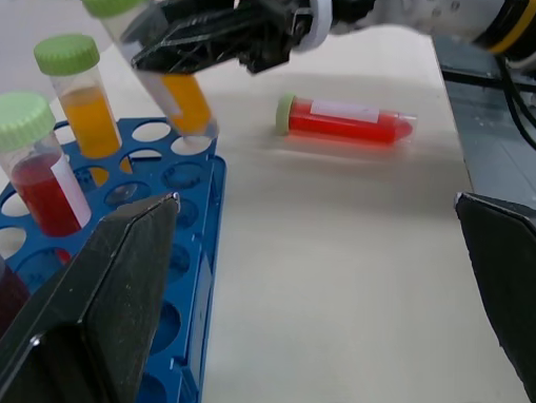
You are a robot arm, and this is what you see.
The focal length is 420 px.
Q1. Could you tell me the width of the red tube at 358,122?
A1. 2.8 centimeters.

